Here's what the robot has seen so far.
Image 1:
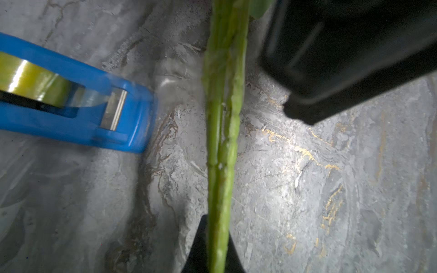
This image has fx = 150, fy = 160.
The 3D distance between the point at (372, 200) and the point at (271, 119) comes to 116 mm.
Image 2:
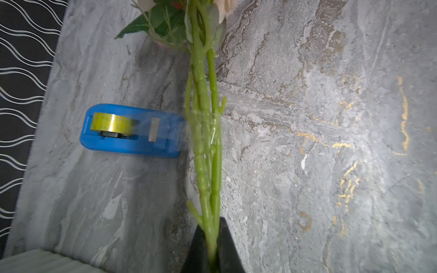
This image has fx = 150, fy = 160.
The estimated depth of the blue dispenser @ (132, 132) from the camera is 176 mm.
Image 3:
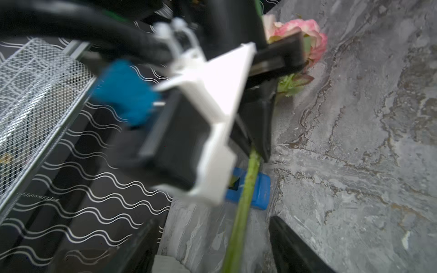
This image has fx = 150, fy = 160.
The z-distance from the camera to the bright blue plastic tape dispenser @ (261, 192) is 232 mm.
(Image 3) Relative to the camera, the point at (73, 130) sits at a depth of 374 mm.
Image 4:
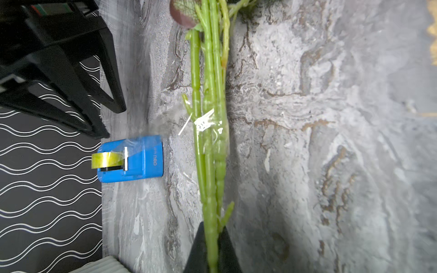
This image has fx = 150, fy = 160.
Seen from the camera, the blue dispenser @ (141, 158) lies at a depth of 176 mm.
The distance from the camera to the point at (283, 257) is 98 mm.
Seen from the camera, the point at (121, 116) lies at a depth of 301 mm.
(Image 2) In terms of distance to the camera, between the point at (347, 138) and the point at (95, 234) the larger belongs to the point at (95, 234).
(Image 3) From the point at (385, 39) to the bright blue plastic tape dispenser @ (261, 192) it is 266 mm.
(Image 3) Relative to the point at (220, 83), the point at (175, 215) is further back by 331 mm.
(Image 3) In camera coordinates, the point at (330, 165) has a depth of 202 mm.
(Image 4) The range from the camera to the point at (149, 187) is 221 mm.
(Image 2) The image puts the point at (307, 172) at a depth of 147 mm.
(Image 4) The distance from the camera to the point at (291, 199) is 94 mm.
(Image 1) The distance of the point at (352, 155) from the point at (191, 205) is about 154 mm.
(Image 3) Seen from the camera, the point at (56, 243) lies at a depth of 335 mm.
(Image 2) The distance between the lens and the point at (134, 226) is 191 mm.
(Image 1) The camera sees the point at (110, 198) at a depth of 123 mm.
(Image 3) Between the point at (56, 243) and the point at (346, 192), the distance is 553 mm.
